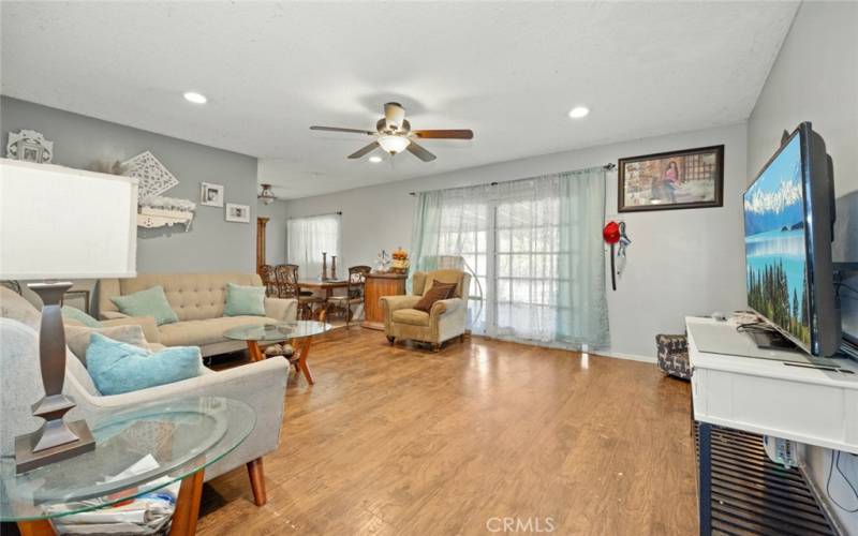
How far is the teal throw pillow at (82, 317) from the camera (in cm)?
224.2
